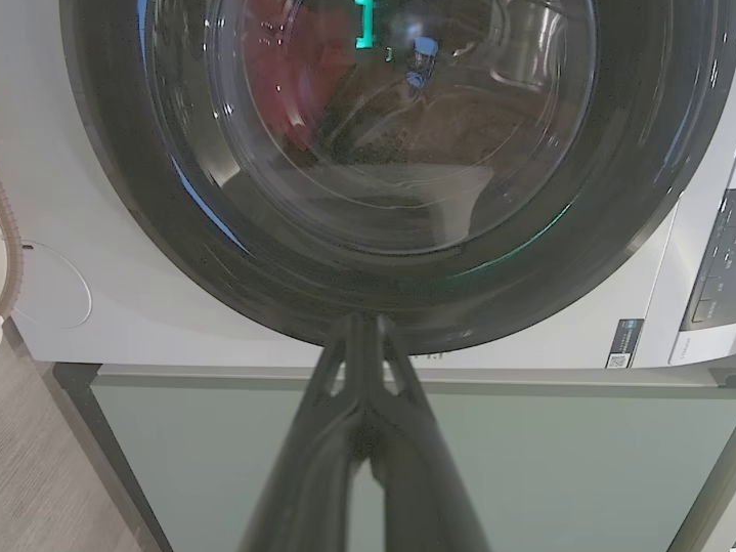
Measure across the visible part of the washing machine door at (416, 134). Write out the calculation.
Actual size: about 48.2 cm
Edges: (89, 134), (711, 134)
Size in pixels = 711 - 89 = 622 px
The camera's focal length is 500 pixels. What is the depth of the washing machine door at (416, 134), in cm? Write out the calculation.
Depth = focal length * actual size / size in pixels = 500 * 48.2 / 622 = 38.7 cm
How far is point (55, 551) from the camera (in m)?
0.68
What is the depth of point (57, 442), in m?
0.68
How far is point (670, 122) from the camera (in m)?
0.37
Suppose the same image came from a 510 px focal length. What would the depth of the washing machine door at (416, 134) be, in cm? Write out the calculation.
Depth = focal length * actual size / size in pixels = 510 * 48.2 / 622 = 39.5 cm
